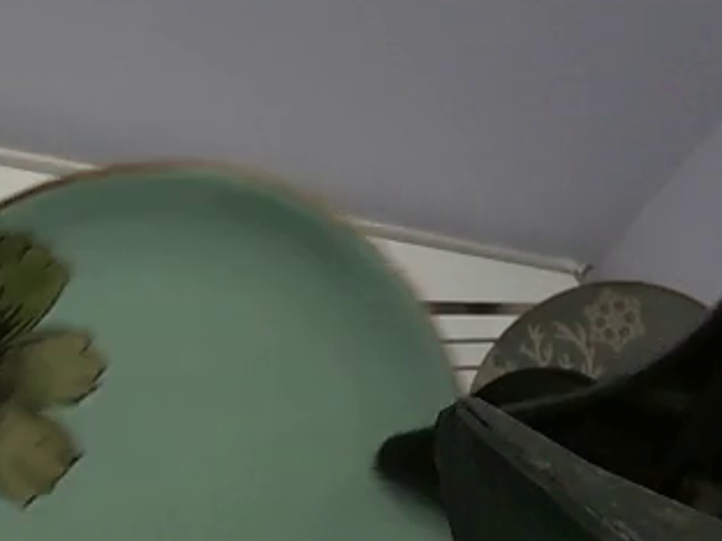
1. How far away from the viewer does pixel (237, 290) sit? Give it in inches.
10.9 in from the camera.
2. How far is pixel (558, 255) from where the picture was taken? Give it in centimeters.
113.1 cm from the camera.
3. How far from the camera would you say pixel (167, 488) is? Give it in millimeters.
Approximately 268 mm.
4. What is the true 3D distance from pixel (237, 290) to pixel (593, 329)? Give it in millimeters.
About 431 mm apart.
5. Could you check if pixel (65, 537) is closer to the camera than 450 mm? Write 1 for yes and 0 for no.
1
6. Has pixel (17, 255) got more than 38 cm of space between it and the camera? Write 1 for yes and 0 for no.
0
